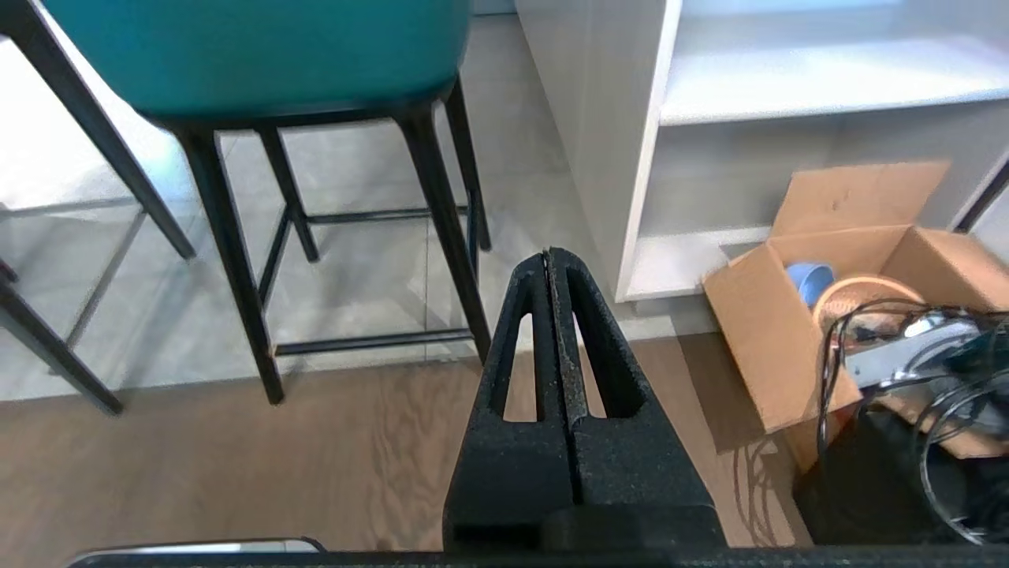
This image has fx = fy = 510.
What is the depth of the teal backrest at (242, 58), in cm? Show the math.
Real size ≈ 37.0 cm
Edge pixels: (87, 58), (460, 58)
Apparent size = 460 - 87 = 373 px
Depth = focal length × real size / apparent size = 510 × 37.0 / 373 = 50.6 cm
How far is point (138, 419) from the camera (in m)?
0.923
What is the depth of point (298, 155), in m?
1.561
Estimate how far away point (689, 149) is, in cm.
116.6
